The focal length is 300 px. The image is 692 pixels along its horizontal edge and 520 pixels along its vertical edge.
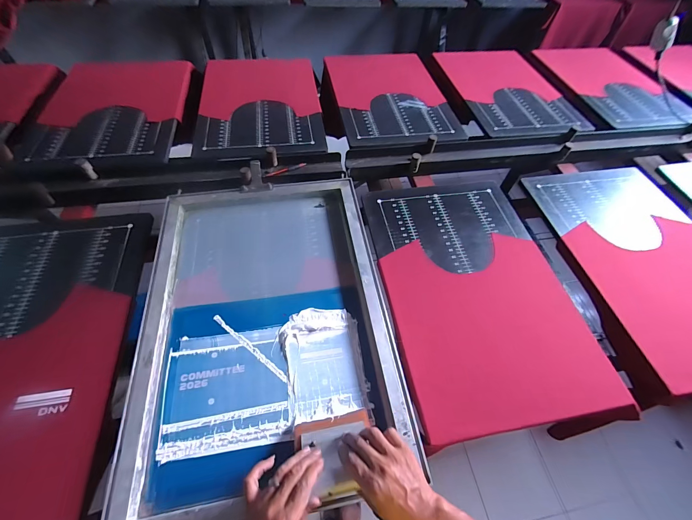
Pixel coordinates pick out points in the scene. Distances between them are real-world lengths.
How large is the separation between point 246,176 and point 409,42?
1874mm

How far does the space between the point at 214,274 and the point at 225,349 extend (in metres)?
0.178

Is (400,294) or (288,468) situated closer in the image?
(288,468)

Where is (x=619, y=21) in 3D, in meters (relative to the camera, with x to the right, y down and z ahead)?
(1.471, -1.281, 1.598)

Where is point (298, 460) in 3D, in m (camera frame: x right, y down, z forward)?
(-0.065, 0.274, 0.407)

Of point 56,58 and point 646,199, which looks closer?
point 646,199

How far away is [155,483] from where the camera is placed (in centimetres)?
45.0

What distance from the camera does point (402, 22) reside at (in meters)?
1.859

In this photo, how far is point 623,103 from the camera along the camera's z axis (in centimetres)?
106.8

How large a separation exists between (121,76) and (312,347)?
1254 mm

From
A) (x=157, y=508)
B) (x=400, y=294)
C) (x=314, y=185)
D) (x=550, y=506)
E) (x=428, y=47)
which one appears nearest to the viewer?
(x=157, y=508)

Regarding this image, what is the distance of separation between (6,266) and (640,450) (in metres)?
2.139

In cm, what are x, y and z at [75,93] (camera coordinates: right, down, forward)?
(-92.7, -57.0, 101.7)

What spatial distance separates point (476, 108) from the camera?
40.31 inches

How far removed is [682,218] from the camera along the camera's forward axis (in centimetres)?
76.2

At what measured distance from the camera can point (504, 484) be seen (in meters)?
1.089

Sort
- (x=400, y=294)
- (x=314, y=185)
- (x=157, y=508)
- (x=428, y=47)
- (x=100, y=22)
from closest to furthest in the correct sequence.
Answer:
(x=157, y=508), (x=400, y=294), (x=314, y=185), (x=100, y=22), (x=428, y=47)

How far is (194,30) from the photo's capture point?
1706 millimetres

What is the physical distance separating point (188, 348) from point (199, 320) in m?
0.054

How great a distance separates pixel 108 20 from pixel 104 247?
71.31 inches

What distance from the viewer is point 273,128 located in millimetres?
936

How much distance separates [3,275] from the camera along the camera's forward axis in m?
0.618

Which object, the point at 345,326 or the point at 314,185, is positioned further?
the point at 314,185
